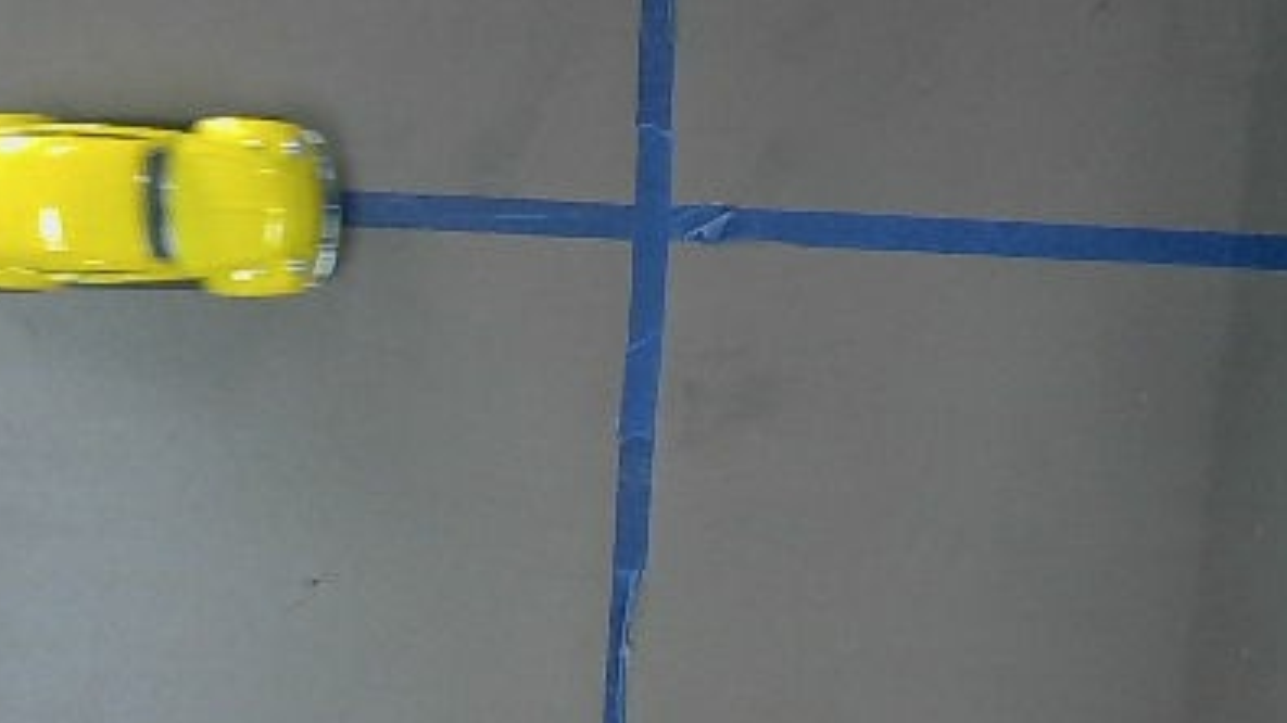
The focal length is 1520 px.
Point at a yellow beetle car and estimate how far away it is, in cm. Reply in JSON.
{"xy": [27, 200], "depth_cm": 39.9}
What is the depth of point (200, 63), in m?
0.422
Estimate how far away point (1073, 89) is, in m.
0.429
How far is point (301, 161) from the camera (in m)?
0.418
